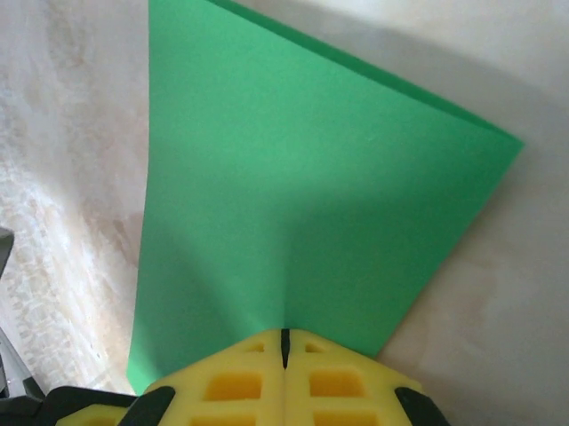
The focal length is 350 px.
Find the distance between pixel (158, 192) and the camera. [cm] Pixel (158, 192) sits about 12.3 centimeters away.
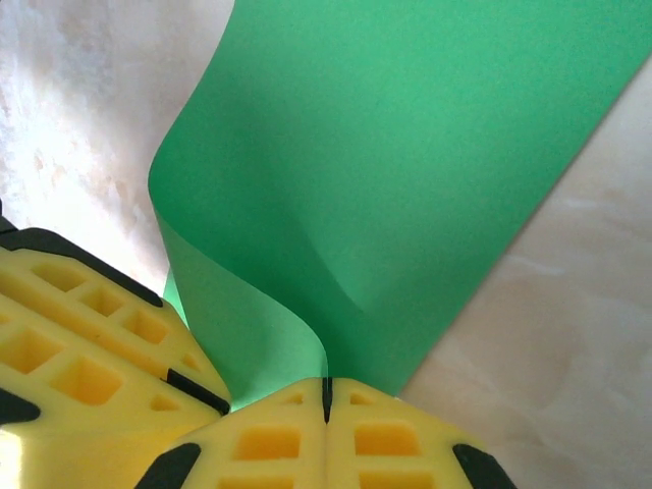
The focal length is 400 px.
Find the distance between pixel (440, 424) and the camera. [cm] Pixel (440, 424) sits about 6.9 centimeters away.
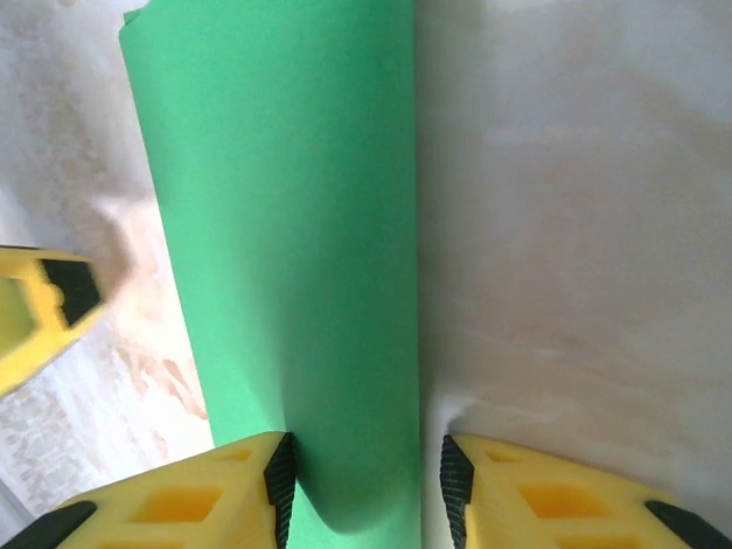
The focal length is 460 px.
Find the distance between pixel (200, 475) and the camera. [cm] Pixel (200, 475) sits about 7.2 centimeters away.
